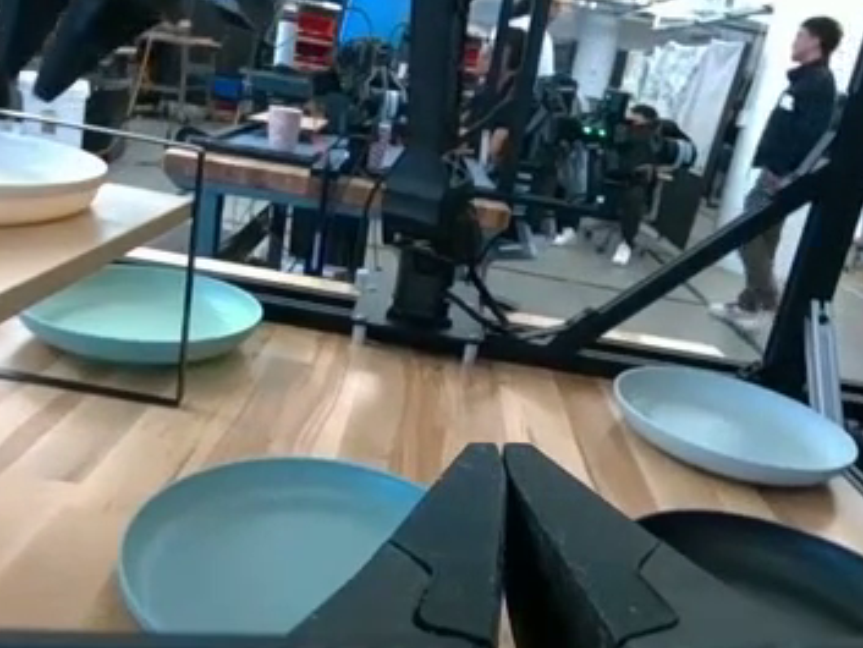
If I push the black plate seen at [798, 570] from its right side, will it move away from the centre or toward the centre of the photo?

toward the centre

If every pixel's x were replaced by width minus x, which side would the grey-blue plate seen at [253, 539] land on, right or left?

right

